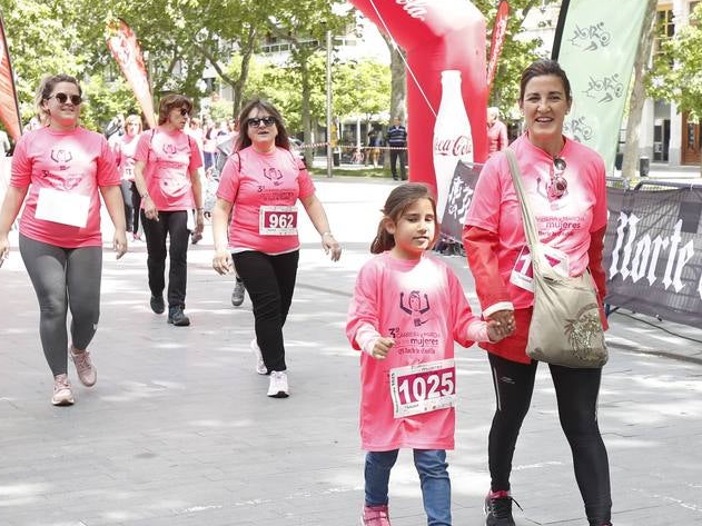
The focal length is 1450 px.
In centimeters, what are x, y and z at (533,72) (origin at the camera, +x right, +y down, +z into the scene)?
(68, -71, 541)

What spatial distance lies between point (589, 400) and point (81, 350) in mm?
4681

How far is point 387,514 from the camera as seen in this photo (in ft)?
19.3

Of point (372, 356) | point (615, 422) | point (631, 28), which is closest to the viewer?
point (372, 356)

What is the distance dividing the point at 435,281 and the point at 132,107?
6448 centimetres

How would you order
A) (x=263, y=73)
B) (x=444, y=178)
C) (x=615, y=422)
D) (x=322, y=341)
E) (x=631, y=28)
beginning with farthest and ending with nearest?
(x=263, y=73)
(x=444, y=178)
(x=631, y=28)
(x=322, y=341)
(x=615, y=422)

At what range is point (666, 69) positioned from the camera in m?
39.3

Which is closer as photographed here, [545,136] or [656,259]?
[545,136]

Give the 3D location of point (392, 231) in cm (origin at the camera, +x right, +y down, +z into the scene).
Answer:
(16, -12, 552)

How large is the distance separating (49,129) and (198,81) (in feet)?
166

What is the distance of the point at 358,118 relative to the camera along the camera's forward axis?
7129cm

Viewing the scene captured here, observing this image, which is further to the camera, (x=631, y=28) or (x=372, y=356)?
(x=631, y=28)

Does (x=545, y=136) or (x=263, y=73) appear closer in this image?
(x=545, y=136)

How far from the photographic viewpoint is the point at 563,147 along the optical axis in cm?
547

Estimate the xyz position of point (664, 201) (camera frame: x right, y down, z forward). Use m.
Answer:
(2.51, -0.49, 11.48)

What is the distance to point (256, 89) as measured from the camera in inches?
2897

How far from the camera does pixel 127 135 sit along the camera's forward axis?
2003cm

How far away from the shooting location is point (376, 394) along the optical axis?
547cm

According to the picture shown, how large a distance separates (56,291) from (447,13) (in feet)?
27.2

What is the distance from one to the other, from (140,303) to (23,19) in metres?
20.8

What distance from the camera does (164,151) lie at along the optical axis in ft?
41.4

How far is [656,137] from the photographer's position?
2550 inches

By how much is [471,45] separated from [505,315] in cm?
1131
